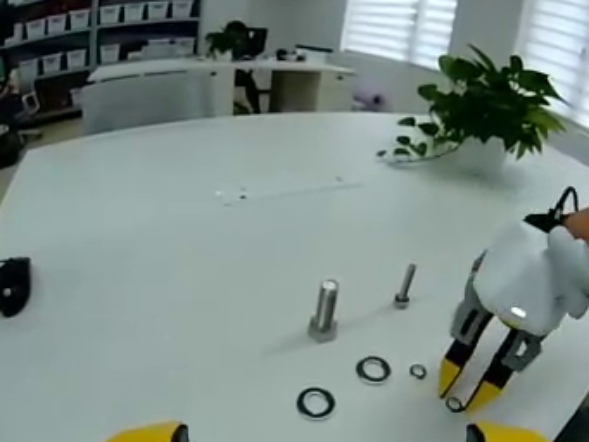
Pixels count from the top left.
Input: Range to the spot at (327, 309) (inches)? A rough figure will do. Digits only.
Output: 14
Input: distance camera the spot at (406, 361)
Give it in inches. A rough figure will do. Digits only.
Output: 14
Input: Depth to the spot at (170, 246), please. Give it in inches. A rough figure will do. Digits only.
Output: 20
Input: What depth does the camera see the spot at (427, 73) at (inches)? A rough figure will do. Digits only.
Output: 117
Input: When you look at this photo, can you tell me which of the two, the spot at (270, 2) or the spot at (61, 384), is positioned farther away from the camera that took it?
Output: spot at (270, 2)
